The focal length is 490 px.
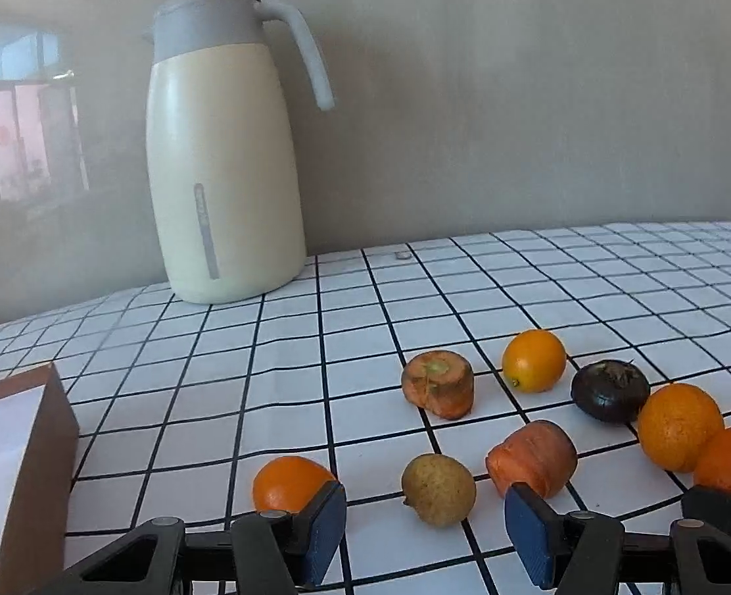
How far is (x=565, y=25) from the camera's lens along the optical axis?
0.47 meters

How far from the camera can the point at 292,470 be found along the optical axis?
0.561 ft

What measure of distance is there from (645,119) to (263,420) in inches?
22.19

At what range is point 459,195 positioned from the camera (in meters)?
0.53

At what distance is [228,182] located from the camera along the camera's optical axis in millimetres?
383

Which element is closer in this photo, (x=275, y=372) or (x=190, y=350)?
(x=275, y=372)

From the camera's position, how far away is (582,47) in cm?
48.4

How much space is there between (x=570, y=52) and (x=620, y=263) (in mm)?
263

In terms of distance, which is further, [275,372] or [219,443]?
[275,372]

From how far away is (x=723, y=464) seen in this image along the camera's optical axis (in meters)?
0.14

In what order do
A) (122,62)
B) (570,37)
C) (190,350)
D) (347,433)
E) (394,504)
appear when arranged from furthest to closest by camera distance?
(570,37), (122,62), (190,350), (347,433), (394,504)

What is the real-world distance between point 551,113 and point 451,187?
0.487 feet

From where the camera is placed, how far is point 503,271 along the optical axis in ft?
1.38

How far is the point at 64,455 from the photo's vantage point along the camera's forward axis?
216 millimetres

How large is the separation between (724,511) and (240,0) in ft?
1.51

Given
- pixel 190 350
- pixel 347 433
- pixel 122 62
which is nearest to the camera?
pixel 347 433

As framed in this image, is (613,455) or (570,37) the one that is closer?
(613,455)

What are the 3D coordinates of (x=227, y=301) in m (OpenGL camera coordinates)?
(-0.120, -0.001, -0.416)

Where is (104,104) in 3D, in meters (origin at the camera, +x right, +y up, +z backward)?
(-0.287, 0.218, -0.454)

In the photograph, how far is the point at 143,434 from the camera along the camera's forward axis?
25.2cm

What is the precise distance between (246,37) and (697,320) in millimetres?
423

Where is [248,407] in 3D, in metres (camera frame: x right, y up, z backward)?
(-0.067, -0.060, -0.267)

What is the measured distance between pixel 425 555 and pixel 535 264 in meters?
0.33
